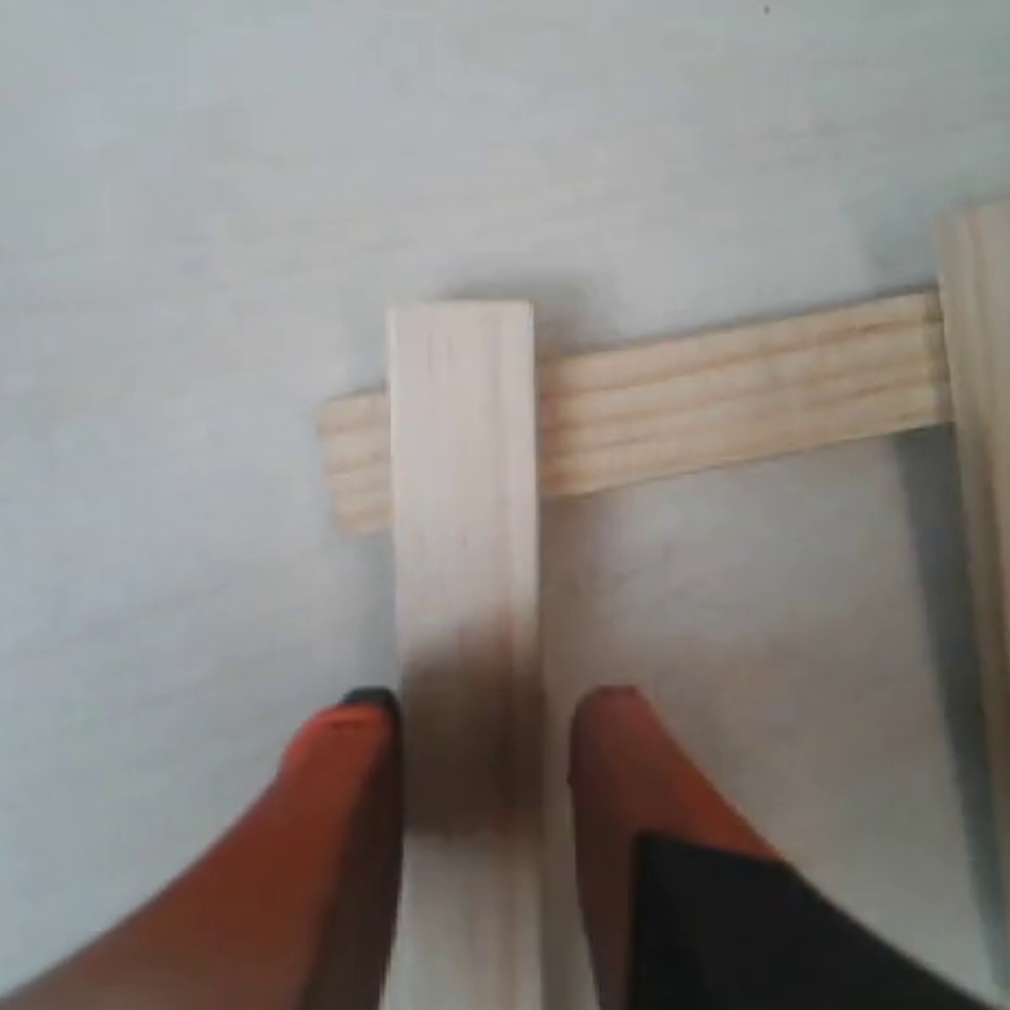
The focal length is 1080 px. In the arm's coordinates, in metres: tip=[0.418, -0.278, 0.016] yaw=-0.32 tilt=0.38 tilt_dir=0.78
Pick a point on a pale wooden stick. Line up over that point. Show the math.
Pale wooden stick: at (459, 356)
Where the gripper would land: (498, 767)
Gap right in the image ≈ -0.005 m
Gap up in the image ≈ 0.046 m
Image right, in the arm's axes = (cos(yaw), sin(yaw)) = (cos(-0.32), sin(-0.32)) = (0.949, -0.315)
Image up, in the arm's axes = (-sin(yaw), cos(yaw)) = (0.315, 0.949)
Move = gap right * image right + gap up * image up = -0.005 * (0.949, -0.315) + 0.046 * (0.315, 0.949) = (0.010, 0.045) m
Goal = tip + move = (0.418, -0.278) + (0.010, 0.045) = (0.428, -0.233) m
Distance to move = sqrt(0.010^2 + 0.045^2) = 0.046 m
Lined up already (within 0.02 m)? 0.046 >= 0.02, so no
